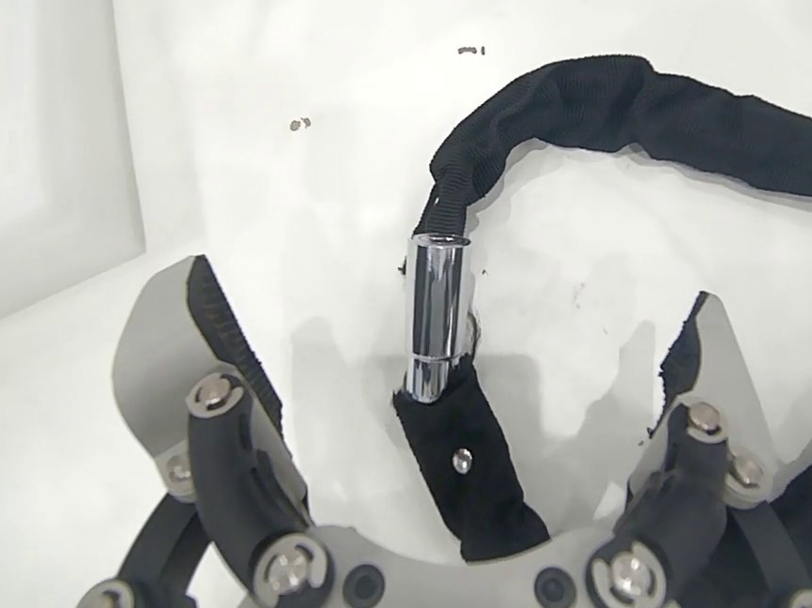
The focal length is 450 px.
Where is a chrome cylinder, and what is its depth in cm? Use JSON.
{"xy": [437, 313], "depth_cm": 12.8}
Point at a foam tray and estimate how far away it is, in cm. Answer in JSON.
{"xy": [2, 51], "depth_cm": 17.7}
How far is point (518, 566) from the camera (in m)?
0.060
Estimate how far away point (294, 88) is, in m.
0.199
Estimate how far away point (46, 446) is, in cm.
16.9
